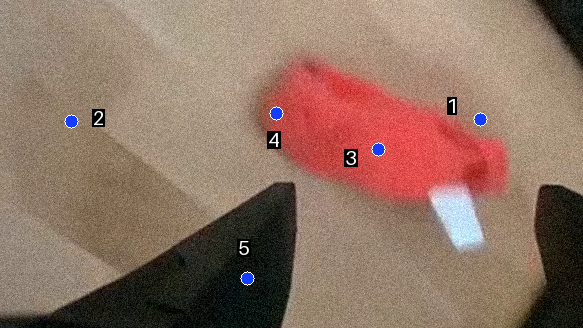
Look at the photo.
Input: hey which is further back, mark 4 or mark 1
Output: Mark 1
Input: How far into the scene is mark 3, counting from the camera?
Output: Roughly 29.1 cm
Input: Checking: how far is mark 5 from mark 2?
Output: Roughly 22.3 cm
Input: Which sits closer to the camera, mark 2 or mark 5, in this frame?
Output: Mark 5
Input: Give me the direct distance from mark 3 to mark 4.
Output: Roughly 5.9 cm
